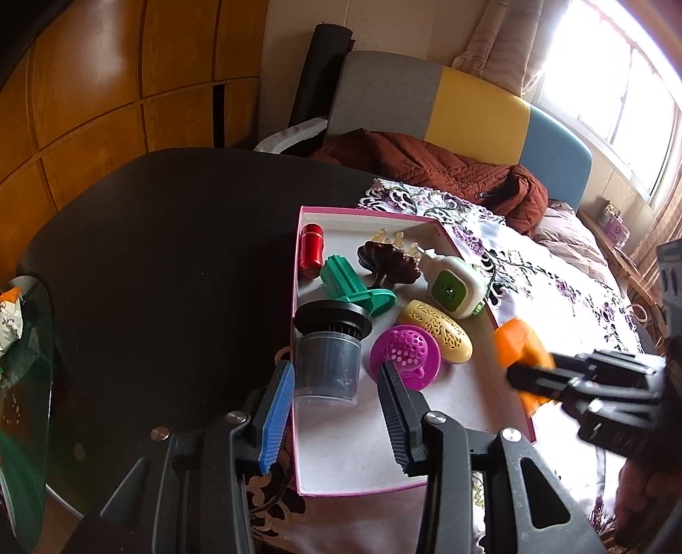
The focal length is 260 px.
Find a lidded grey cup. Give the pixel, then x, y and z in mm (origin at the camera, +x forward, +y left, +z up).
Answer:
[330, 354], at (167, 3, -37)

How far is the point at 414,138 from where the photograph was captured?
75.9cm

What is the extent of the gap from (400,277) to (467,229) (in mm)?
242

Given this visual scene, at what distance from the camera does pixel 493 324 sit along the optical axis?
0.731 ft

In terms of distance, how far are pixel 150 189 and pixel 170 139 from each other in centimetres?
56.2

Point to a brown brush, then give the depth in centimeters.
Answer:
[388,264], 23.4 centimeters

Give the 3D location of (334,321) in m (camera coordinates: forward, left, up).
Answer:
(0.178, 0.000, -0.017)

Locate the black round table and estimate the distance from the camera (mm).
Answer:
(149, 256), 267 mm

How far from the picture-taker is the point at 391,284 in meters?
0.27

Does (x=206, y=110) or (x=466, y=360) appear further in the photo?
(x=206, y=110)

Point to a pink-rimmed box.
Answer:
(296, 273)

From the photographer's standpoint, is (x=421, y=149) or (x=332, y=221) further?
(x=421, y=149)

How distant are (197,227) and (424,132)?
2.885ft

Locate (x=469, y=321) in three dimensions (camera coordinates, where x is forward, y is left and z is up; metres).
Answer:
(0.252, -0.142, -0.026)

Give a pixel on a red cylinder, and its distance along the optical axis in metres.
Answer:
(311, 249), 0.265 metres

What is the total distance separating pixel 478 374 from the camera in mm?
214

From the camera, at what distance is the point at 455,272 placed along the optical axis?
0.757 ft

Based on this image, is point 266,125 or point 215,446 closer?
point 215,446

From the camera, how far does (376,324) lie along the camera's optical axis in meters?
0.24

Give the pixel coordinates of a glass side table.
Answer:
(17, 384)

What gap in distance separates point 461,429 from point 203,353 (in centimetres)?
20.2

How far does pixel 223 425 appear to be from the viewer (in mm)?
71

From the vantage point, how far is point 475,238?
384mm
